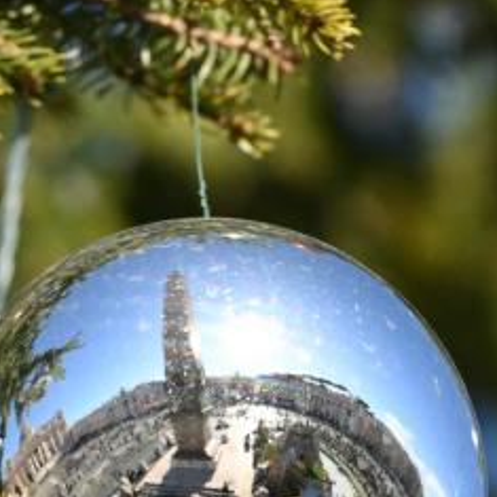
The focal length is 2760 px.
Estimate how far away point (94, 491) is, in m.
0.45
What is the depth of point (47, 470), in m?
0.46
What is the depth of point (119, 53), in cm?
52.7
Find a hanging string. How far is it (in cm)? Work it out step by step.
Location: (197, 142)
Edge pixels: (191, 72), (206, 218)
Apparent size = sqrt((206 - 191)^2 + (218 - 72)^2) = 147 px
Real size: about 2.7 cm
Depth = focal length * real size / apparent size = 2760 * 2.7 / 147 = 50.7 cm
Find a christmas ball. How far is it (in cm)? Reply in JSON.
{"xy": [210, 495], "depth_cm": 45.0}
